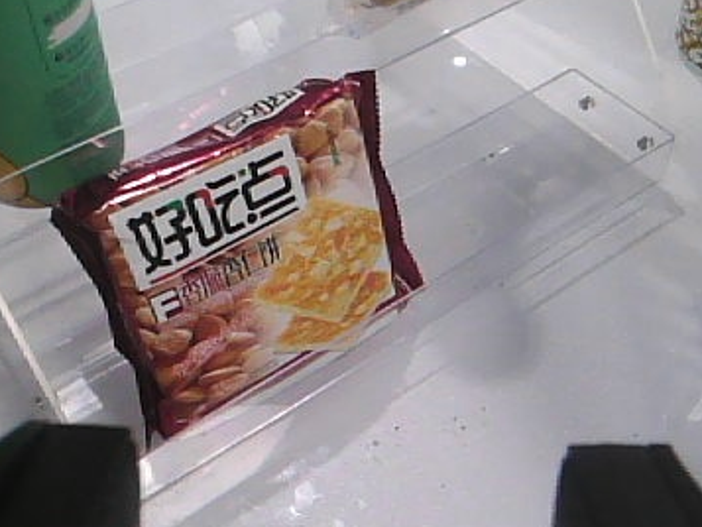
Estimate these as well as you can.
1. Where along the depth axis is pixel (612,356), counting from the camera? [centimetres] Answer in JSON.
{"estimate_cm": 46.4}
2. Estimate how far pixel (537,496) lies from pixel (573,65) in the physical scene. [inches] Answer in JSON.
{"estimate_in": 12.2}
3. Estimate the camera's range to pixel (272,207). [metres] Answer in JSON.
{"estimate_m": 0.394}
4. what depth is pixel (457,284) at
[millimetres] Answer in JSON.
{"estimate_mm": 496}
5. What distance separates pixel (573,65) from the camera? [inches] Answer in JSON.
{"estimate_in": 24.3}
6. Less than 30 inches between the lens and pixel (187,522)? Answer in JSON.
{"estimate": true}
